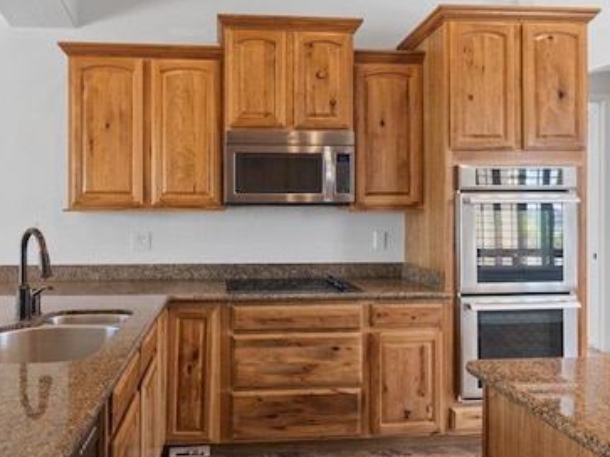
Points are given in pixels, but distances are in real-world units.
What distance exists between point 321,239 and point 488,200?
41.2 inches

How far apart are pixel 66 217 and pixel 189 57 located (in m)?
1.26

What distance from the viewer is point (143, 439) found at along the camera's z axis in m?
1.88

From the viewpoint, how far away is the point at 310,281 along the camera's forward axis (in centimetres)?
337

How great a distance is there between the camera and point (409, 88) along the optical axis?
326cm

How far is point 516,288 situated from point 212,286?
171cm

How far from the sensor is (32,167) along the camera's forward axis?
3.20 m

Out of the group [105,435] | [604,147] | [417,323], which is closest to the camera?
[105,435]

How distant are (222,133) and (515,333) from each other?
199cm

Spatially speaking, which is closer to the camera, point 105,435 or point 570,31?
point 105,435

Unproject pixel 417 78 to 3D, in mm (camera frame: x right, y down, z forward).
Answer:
(664, -901, 3255)

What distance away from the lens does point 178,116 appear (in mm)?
3006

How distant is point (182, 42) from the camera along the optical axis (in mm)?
3352

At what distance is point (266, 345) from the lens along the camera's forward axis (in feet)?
9.17

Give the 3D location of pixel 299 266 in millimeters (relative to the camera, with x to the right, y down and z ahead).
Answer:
(-43, 248, 3449)

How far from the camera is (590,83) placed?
5.14 metres

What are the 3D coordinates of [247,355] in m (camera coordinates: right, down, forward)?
(-0.31, 0.67, 2.78)

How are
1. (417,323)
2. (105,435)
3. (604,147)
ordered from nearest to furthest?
(105,435) < (417,323) < (604,147)

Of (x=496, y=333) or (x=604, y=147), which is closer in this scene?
(x=496, y=333)

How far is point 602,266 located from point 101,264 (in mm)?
4593

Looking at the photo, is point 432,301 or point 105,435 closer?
point 105,435

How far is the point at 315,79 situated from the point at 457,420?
206cm

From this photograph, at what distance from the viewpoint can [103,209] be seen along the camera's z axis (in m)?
2.94
